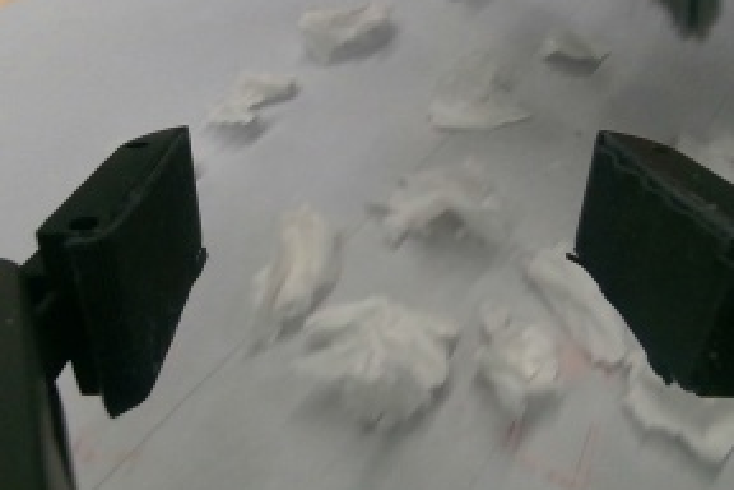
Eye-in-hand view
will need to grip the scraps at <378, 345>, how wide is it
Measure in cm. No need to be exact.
In reality, the scraps at <378, 345> is 5cm wide.
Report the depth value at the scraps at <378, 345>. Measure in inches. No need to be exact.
The scraps at <378, 345> sits 8in from the camera.
